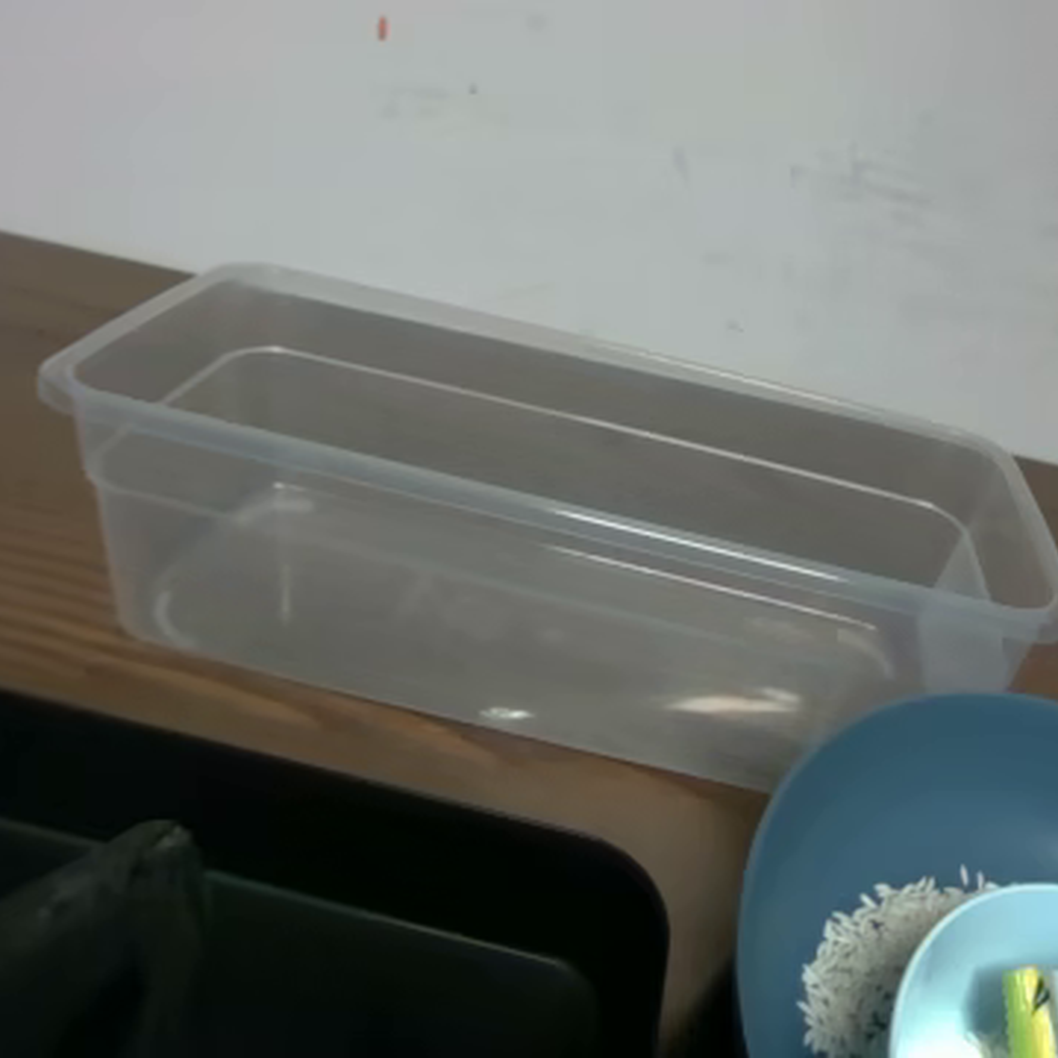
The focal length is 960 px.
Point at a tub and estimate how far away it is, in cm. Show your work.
Position in the image: (562, 559)
Edge pixels: (74, 422), (1026, 649)
Apparent size = sqrt((1026 - 74)^2 + (649 - 422)^2) = 979 px
True size: about 28.7 cm
Distance from the camera = focal length * true size / apparent size = 960 * 28.7 / 979 = 28.1 cm
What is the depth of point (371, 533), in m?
0.287
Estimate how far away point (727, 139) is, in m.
0.536
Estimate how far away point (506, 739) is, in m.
0.328
